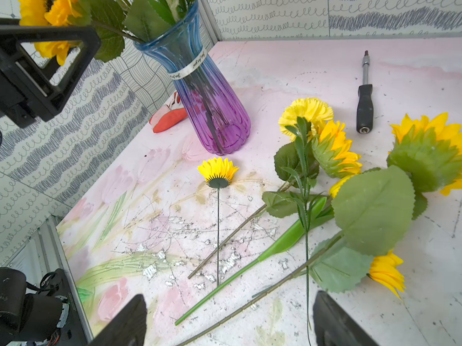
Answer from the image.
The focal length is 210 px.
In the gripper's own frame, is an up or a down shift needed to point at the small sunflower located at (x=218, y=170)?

down

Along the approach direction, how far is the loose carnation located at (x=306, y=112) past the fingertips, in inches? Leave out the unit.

10.2

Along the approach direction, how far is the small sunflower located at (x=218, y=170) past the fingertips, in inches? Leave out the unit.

10.4

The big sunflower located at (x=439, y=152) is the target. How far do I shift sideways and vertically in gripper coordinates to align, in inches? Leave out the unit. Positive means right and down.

[8.1, -0.8]

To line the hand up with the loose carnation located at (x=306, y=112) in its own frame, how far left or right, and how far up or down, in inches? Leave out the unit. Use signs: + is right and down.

[4.5, -1.4]

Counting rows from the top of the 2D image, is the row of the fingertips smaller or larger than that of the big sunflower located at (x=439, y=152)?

larger

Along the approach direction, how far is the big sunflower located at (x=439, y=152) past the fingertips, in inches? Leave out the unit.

5.4

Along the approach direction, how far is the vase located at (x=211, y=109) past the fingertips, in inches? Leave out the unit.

11.7

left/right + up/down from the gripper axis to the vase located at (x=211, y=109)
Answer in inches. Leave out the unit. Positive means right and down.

[-1.1, -1.3]

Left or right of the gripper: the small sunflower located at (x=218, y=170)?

left

